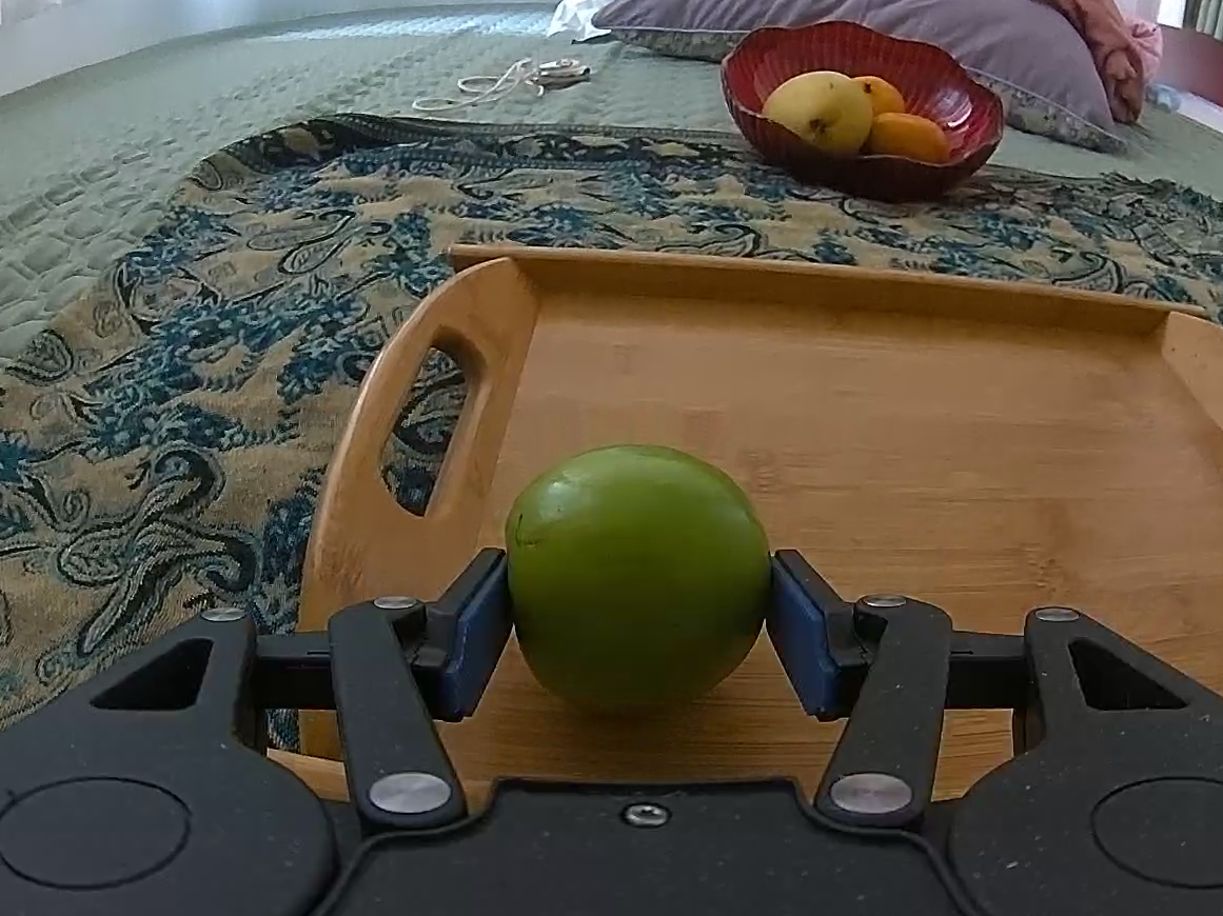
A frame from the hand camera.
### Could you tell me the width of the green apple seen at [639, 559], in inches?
1.9

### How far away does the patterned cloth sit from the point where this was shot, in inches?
8.9

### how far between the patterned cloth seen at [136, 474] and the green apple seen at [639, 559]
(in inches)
7.8

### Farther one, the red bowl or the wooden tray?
red bowl

